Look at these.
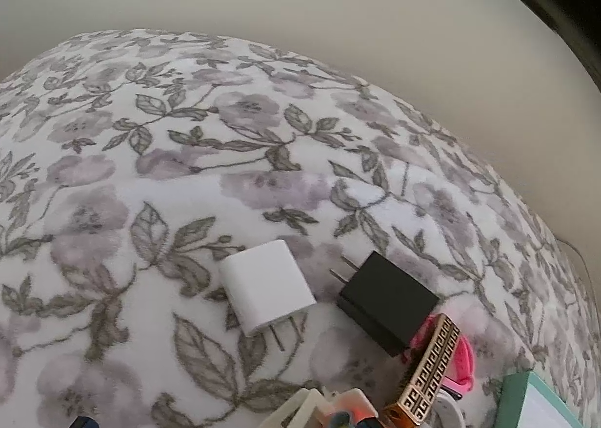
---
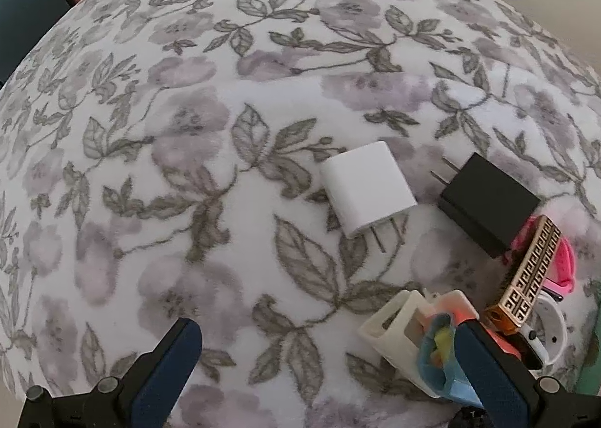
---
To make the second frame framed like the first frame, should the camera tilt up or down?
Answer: up
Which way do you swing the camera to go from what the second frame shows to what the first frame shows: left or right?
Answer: right
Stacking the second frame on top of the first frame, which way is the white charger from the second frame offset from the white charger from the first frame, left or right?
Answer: right
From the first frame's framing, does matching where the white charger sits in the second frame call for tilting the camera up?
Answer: no
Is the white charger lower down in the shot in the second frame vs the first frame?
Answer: no
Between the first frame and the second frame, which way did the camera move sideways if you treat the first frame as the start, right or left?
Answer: left
